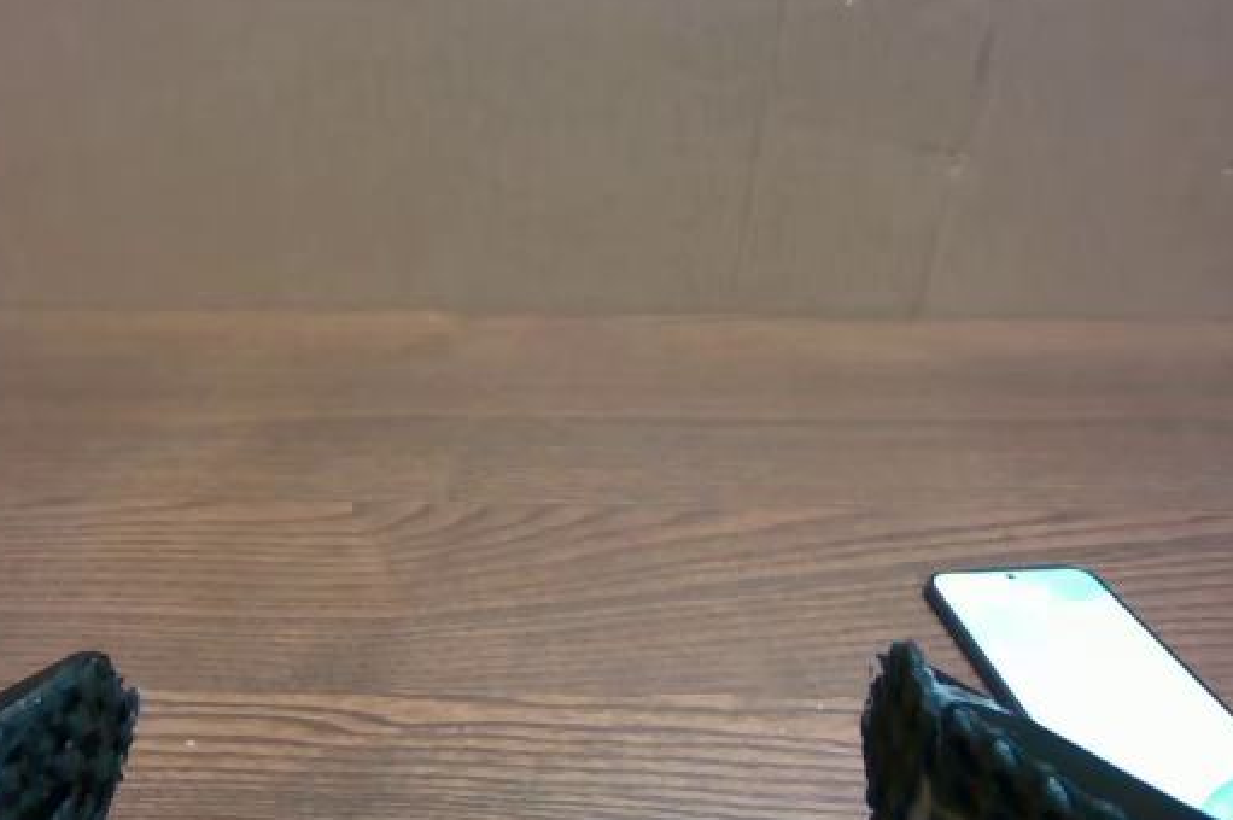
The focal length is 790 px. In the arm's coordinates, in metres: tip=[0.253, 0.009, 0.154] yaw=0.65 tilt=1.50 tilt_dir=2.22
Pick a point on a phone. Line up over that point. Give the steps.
Phone: at (1087, 671)
Where the gripper would land: below the image
Gap right in the image: about 0.227 m
Gap up in the image: about 0.144 m
Image right, in the arm's axes = (cos(yaw), sin(yaw)) = (cos(0.65), sin(0.65)) = (0.796, 0.605)
Image up, in the arm's axes = (-sin(yaw), cos(yaw)) = (-0.605, 0.796)
Move = gap right * image right + gap up * image up = 0.227 * (0.796, 0.605) + 0.144 * (-0.605, 0.796) = (0.094, 0.252) m
Target = tip + move = (0.253, 0.009) + (0.094, 0.252) = (0.347, 0.261) m
Length of the move = sqrt(0.094^2 + 0.252^2) = 0.269 m
Lined up already (within 0.02 m)? 0.269 >= 0.02, so no
